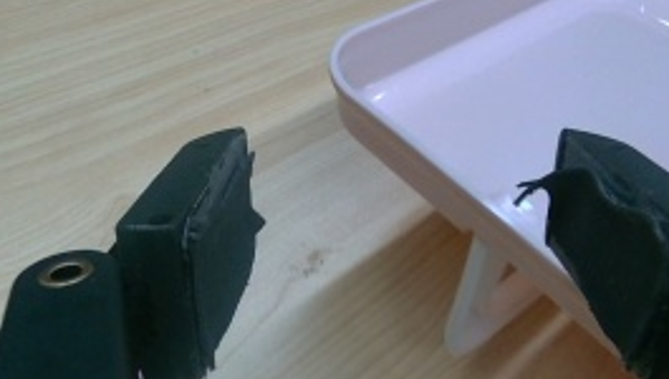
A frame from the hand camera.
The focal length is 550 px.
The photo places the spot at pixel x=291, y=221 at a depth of 26cm.
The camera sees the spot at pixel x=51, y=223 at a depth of 24cm.
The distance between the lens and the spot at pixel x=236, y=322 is 23cm.
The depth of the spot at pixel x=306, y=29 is 34cm.
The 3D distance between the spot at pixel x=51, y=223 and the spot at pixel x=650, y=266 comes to 24cm.
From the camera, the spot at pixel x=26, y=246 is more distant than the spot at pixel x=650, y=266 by 16cm.
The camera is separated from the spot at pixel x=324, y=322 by 23cm.
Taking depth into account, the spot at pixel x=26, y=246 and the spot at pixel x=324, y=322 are 13cm apart.
